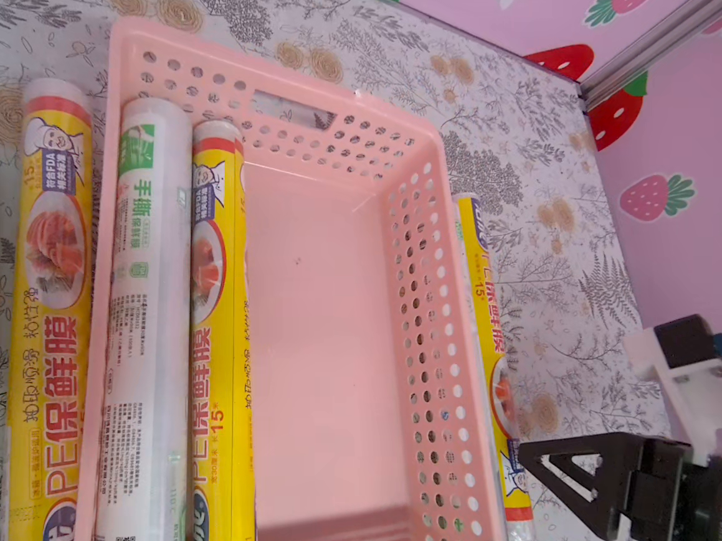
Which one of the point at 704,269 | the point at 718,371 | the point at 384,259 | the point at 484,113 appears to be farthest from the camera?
the point at 704,269

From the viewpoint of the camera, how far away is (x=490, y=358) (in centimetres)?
37.2

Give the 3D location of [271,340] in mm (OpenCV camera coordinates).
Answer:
(-70, 51, 310)

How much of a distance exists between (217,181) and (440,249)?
0.585ft

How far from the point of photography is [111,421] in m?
0.204

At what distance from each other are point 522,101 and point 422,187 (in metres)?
0.338

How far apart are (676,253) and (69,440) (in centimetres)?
76.5

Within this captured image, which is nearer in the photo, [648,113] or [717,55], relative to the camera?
[717,55]

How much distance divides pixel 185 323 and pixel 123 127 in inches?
4.96

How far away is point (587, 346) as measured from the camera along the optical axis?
0.528 meters

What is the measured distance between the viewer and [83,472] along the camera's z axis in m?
0.160

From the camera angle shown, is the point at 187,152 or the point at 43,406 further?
the point at 187,152

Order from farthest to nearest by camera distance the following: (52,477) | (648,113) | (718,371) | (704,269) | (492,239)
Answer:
(648,113)
(704,269)
(492,239)
(718,371)
(52,477)

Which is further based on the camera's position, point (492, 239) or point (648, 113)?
point (648, 113)

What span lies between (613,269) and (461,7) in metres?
0.379

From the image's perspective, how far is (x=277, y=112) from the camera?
1.071 feet

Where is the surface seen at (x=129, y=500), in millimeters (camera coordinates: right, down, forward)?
(-120, 112, 190)

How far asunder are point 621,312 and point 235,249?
1.726 feet

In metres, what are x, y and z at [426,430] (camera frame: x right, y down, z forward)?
(0.050, 0.120, 0.328)

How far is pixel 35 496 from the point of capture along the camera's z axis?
0.574 feet

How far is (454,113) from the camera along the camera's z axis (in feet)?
1.766

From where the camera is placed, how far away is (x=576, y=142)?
67.6 cm

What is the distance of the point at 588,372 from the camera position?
51.4 centimetres
